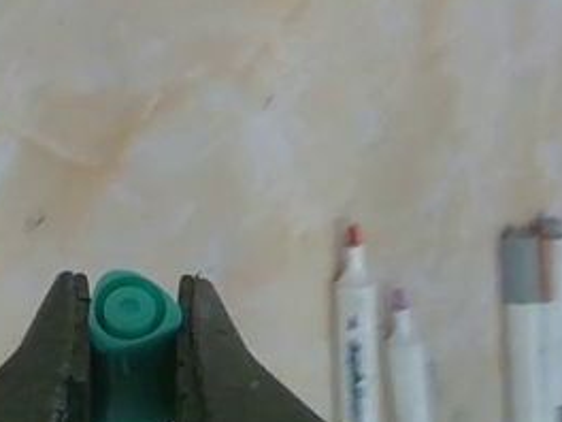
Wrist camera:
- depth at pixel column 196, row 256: 0.274 meters.
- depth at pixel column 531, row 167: 0.407 meters.
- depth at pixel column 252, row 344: 0.300 meters.
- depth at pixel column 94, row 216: 0.243 meters.
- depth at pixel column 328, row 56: 0.300 meters.
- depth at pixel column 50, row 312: 0.119 meters.
